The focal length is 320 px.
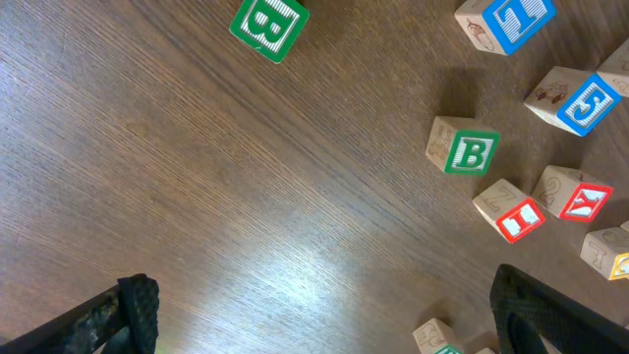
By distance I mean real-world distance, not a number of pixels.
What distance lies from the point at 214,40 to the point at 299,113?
0.216 ft

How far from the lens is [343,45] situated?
0.634ft

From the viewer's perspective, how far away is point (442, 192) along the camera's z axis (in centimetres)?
24.9

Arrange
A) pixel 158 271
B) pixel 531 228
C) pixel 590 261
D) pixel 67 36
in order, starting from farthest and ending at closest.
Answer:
pixel 590 261, pixel 158 271, pixel 531 228, pixel 67 36

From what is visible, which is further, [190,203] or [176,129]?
[190,203]

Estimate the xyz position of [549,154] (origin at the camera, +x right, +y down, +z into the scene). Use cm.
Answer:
(18.0, -1.8, 24.2)

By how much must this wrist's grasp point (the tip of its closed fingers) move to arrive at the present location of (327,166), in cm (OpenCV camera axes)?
(1.0, -4.2, 13.4)

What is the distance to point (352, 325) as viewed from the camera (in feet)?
1.022

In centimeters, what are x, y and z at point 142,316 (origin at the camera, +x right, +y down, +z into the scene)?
(-4.4, 3.5, 8.1)

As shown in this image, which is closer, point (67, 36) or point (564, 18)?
point (67, 36)

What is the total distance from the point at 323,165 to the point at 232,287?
0.137 meters

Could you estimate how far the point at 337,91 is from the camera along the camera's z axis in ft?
0.675

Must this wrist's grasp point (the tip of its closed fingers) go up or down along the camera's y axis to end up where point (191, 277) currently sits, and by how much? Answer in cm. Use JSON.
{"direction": "down", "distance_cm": 5.0}

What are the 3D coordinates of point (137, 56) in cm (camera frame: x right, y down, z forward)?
(-10.4, -7.1, 18.5)

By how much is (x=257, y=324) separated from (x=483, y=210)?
222 millimetres

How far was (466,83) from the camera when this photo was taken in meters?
0.211

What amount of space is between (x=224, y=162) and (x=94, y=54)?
0.097m

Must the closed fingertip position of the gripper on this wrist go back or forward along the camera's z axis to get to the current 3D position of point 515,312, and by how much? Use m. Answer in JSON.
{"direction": "back", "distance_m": 0.019}

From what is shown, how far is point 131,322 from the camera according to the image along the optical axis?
7.7 cm

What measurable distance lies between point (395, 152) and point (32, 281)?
0.301 metres

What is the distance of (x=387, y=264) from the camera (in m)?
0.278

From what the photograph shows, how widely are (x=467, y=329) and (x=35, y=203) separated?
39.8cm

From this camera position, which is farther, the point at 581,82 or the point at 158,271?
the point at 158,271

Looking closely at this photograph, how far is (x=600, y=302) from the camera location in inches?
13.06

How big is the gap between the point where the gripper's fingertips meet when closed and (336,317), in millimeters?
232

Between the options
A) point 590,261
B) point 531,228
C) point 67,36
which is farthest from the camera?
point 590,261

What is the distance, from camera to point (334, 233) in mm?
257
